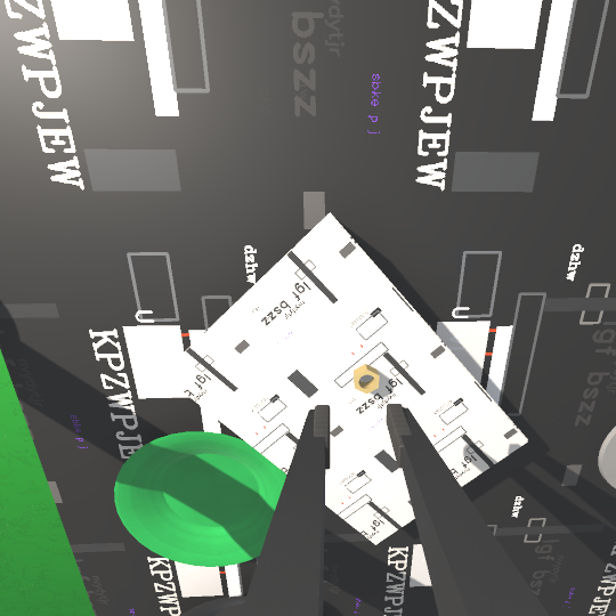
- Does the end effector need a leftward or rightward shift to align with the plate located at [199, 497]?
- left
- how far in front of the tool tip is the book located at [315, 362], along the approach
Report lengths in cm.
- 7.4 cm
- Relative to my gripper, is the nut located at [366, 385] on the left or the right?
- right
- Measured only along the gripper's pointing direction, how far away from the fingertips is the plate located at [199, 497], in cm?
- 10.1 cm
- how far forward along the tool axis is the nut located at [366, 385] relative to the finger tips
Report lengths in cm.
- 7.2 cm
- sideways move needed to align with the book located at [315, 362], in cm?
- 2.2 cm to the left
